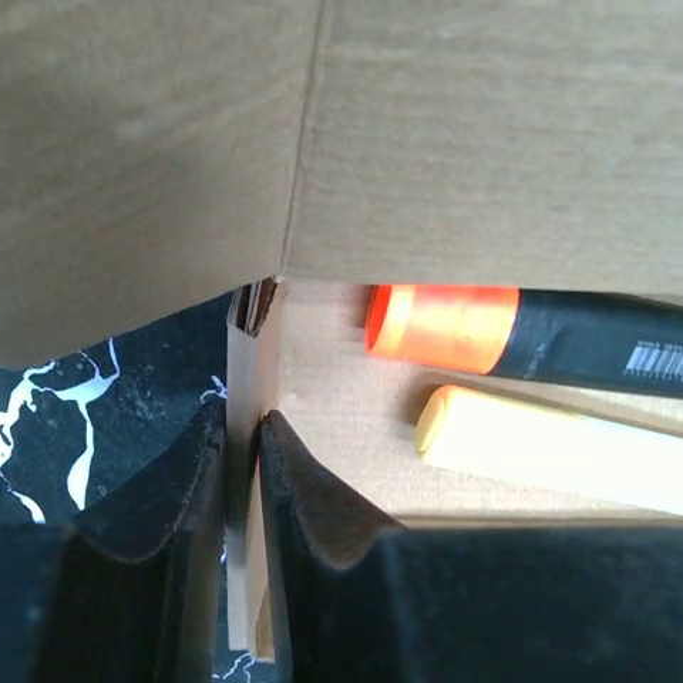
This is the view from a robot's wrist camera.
Operator: An instruction says 'move ___ from the orange-capped black marker at x=611, y=342 to reach the yellow marker at x=494, y=437' in the camera's view. Which word would make it wrong, left or right?
(a) left
(b) right
Robot: (b) right
Operator: From the camera's view, which way would the orange-capped black marker at x=611, y=342 have to be slid to move it away from the gripper, right or left?
(a) left
(b) right
Robot: (b) right
